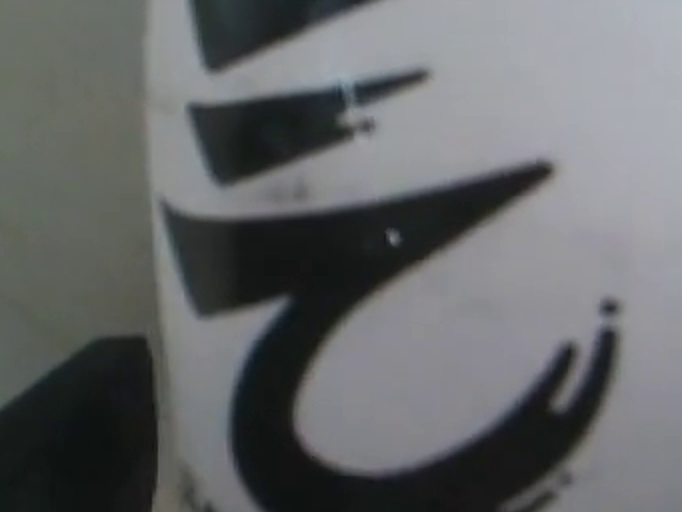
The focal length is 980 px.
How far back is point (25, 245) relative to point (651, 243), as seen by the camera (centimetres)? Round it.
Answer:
About 6 cm.
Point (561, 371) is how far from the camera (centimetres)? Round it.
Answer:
About 7 cm.
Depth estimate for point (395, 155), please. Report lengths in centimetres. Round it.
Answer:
About 6 cm.
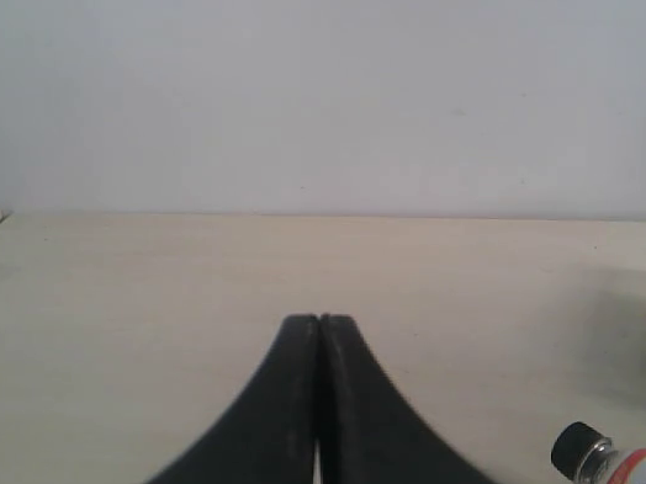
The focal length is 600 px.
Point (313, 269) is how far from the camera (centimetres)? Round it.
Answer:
About 59 cm.
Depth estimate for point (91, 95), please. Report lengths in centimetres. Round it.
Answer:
About 63 cm.
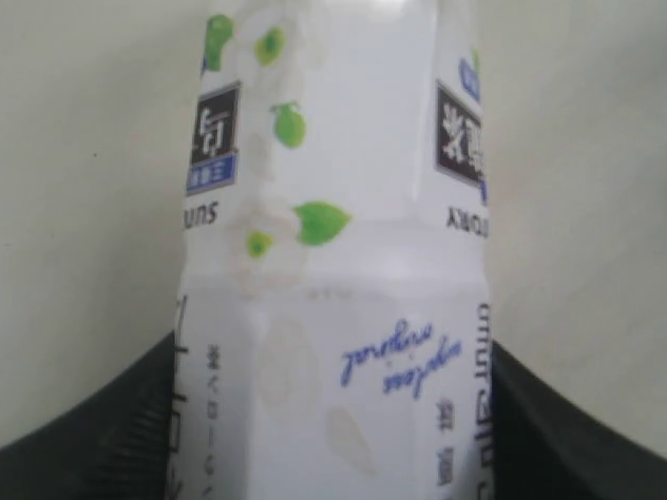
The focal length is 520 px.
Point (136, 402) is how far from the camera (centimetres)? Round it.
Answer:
About 8 cm.
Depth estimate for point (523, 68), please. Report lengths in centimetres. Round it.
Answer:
About 15 cm.
